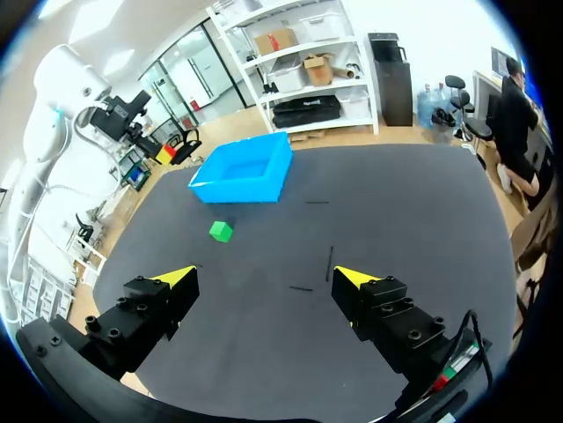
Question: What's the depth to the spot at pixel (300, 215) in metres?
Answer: 0.3 m

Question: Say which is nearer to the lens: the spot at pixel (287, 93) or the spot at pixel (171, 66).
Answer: the spot at pixel (287, 93)

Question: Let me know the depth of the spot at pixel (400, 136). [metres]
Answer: 1.3 m

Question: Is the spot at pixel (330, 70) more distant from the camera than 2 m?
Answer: no

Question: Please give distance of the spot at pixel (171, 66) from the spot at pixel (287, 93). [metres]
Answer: 3.4 m

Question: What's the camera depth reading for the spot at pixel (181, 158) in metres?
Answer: 2.0 m

